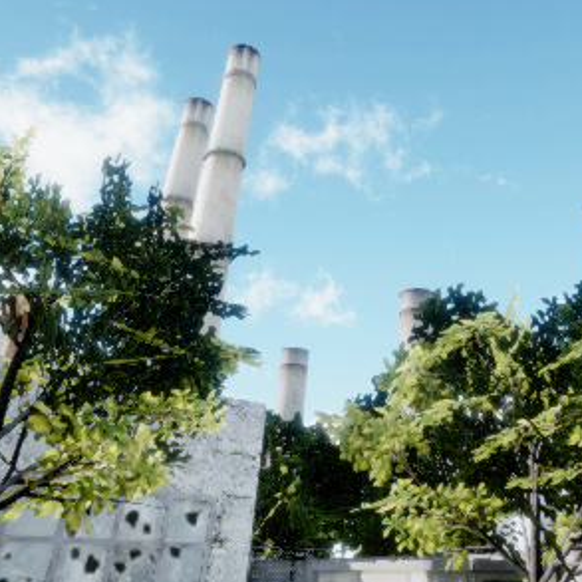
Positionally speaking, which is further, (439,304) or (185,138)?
(185,138)

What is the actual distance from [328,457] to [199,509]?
473 centimetres

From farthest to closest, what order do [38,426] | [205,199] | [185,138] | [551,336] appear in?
[185,138], [205,199], [38,426], [551,336]

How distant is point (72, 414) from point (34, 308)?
6.16 feet

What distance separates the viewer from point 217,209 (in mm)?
36194

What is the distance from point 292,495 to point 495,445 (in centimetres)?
2354

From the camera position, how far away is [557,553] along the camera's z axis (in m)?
9.18

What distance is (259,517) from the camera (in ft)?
101

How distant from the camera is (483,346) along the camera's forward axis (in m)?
10.9

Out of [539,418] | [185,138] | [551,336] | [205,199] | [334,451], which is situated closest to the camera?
[539,418]

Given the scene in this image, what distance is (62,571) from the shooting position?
34.2 m

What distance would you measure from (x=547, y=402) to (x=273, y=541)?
2353 cm

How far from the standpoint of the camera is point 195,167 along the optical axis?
147 ft

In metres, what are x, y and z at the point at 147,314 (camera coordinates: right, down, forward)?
(-2.30, 0.31, 11.68)

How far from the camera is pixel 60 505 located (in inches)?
523

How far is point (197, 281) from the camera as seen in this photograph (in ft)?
40.3

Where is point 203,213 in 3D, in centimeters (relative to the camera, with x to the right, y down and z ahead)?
(-448, -446, 3615)

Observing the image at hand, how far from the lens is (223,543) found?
65.4ft

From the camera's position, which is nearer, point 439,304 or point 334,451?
point 439,304

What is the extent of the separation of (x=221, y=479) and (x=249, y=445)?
1.28m

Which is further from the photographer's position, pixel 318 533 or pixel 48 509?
pixel 318 533

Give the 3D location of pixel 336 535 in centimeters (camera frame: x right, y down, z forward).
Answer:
(196, 879, 2497)

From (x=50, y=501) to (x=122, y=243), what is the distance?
5105 millimetres
